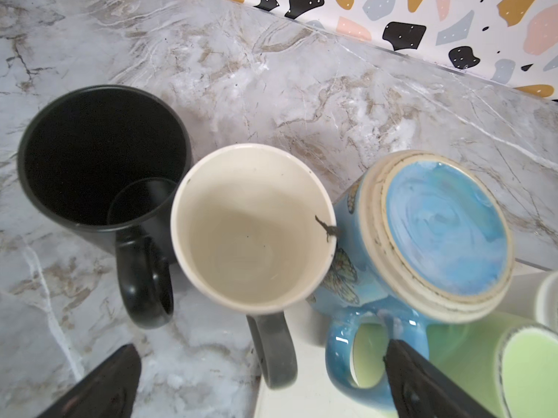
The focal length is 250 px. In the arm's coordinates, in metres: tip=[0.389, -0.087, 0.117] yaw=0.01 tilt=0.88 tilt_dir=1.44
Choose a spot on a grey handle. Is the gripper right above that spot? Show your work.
Grey handle: pixel (274, 350)
Spot straight below the gripper: (256, 350)
Error right in the picture ≈ 0.008 m
Error up in the picture ≈ 0.000 m
Picture right, in the arm's axes = (cos(yaw), sin(yaw)) = (cos(0.01), sin(0.01)) = (1.000, 0.010)
Picture up, in the arm's axes = (-sin(yaw), cos(yaw)) = (-0.010, 1.000)
Move = error right * picture right + error up * picture up = 0.008 * (1.000, 0.010) + 0.000 * (-0.010, 1.000) = (0.008, 0.000) m
Goal = tip + move = (0.389, -0.087) + (0.008, 0.000) = (0.397, -0.087) m
Length of the move = sqrt(0.008^2 + 0.000^2) = 0.008 m
Lined up (within 0.02 m)? 0.008 < 0.02, so yes
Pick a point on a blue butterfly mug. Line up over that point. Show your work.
Blue butterfly mug: pixel (443, 230)
Spot straight below the gripper: (256, 350)
Error right in the picture ≈ 0.082 m
Error up in the picture ≈ 0.048 m
Picture right, in the arm's axes = (cos(yaw), sin(yaw)) = (cos(0.01), sin(0.01)) = (1.000, 0.010)
Picture up, in the arm's axes = (-sin(yaw), cos(yaw)) = (-0.010, 1.000)
Move = error right * picture right + error up * picture up = 0.082 * (1.000, 0.010) + 0.048 * (-0.010, 1.000) = (0.082, 0.049) m
Goal = tip + move = (0.389, -0.087) + (0.082, 0.049) = (0.471, -0.038) m
Length of the move = sqrt(0.082^2 + 0.049^2) = 0.096 m
Lined up to begin with (within 0.02 m)? 0.096 >= 0.02, so no
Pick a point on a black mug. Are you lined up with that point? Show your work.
Black mug: pixel (101, 153)
Spot straight below the gripper: (256, 350)
Error right in the picture ≈ -0.099 m
Error up in the picture ≈ 0.106 m
Picture right, in the arm's axes = (cos(yaw), sin(yaw)) = (cos(0.01), sin(0.01)) = (1.000, 0.010)
Picture up, in the arm's axes = (-sin(yaw), cos(yaw)) = (-0.010, 1.000)
Move = error right * picture right + error up * picture up = -0.099 * (1.000, 0.010) + 0.106 * (-0.010, 1.000) = (-0.100, 0.105) m
Goal = tip + move = (0.389, -0.087) + (-0.100, 0.105) = (0.289, 0.018) m
Length of the move = sqrt((-0.100)^2 + 0.105^2) = 0.145 m
Lined up (within 0.02 m)? 0.145 >= 0.02, so no
